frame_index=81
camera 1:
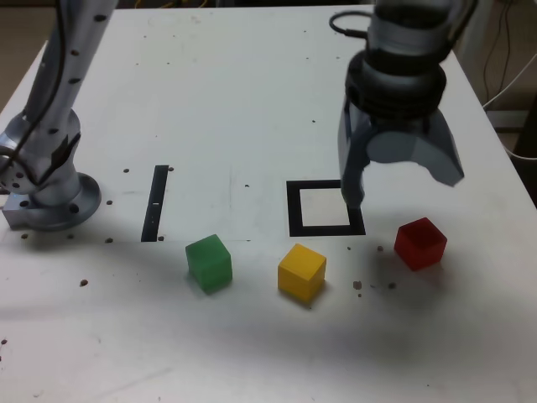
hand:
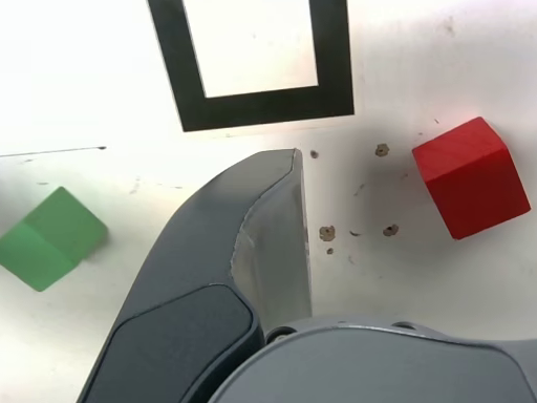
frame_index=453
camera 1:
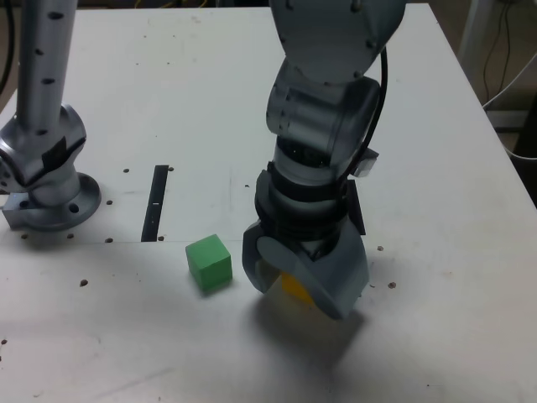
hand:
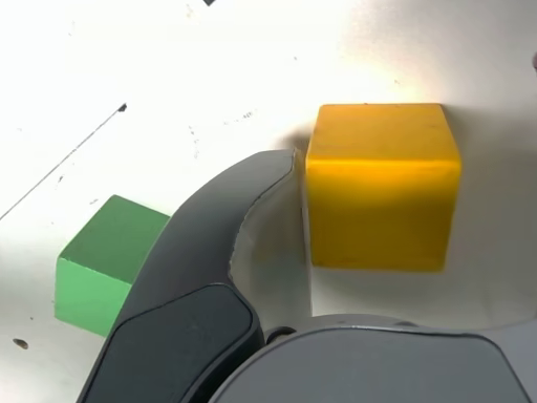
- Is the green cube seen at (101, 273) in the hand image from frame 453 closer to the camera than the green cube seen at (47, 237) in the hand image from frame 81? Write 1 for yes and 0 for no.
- 1
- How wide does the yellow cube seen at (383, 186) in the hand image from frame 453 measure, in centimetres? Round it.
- approx. 4 cm
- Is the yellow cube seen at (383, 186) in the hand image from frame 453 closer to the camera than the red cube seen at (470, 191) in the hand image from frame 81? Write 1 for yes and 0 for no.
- 1
